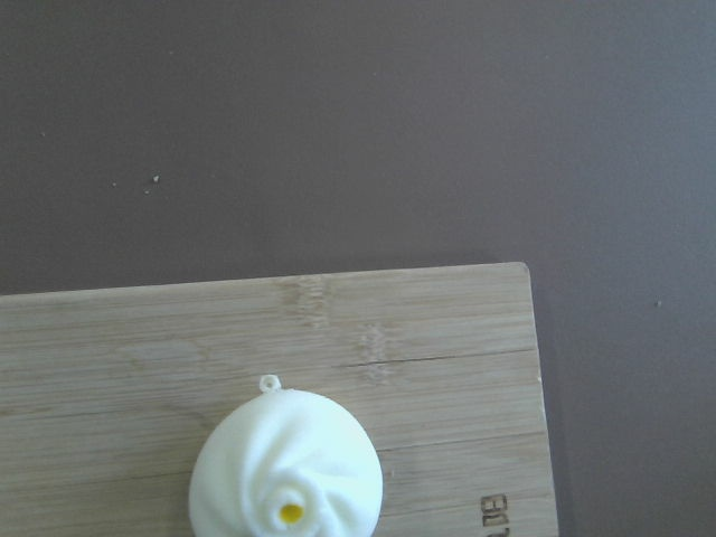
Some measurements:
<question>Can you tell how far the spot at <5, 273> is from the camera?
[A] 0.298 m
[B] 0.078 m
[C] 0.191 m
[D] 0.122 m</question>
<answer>[C]</answer>
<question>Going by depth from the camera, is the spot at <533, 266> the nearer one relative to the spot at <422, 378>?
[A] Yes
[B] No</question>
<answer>[B]</answer>
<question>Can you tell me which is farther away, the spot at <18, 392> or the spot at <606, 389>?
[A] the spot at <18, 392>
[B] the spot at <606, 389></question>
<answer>[B]</answer>
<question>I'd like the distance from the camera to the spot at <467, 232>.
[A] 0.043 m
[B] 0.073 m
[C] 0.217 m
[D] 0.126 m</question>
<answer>[C]</answer>
